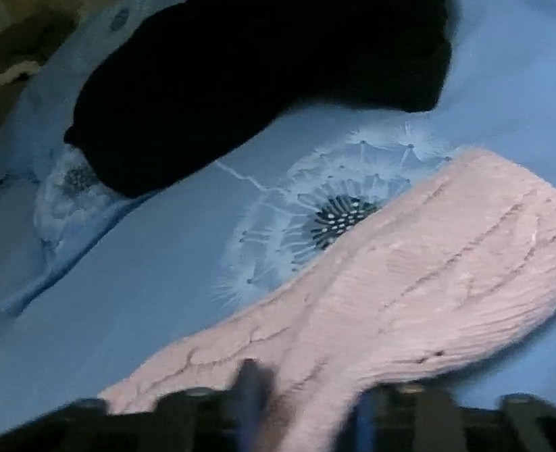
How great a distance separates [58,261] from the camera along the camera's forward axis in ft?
1.048

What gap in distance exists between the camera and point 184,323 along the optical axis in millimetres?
210

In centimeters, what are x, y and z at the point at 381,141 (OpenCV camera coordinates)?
(5.2, -4.3, 24.8)

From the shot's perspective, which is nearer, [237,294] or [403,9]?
[237,294]

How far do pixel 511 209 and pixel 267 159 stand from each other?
17.2cm

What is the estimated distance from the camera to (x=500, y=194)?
0.137 meters

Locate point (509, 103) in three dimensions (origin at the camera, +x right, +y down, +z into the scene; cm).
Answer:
(11.7, -6.4, 23.2)

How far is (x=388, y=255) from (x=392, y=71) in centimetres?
17.7

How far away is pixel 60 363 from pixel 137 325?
5.1cm

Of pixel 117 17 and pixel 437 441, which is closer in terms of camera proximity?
pixel 437 441

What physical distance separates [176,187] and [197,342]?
16.7cm

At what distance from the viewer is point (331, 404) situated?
0.110 m

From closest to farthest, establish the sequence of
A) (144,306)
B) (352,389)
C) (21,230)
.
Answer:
1. (352,389)
2. (144,306)
3. (21,230)

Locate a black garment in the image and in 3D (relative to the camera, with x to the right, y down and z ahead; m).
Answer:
[279, 61], at (0.000, -0.110, 0.323)

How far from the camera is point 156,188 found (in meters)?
0.337

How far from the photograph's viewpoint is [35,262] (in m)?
0.337

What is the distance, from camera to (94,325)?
24.3 centimetres

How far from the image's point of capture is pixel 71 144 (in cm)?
37.9
